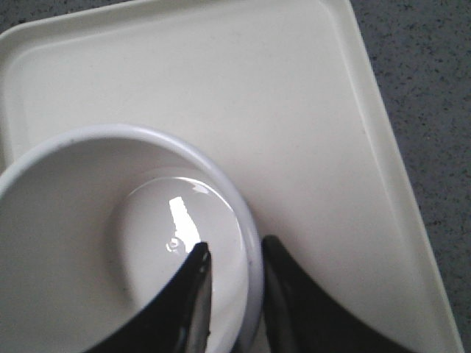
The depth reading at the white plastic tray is 22 centimetres.
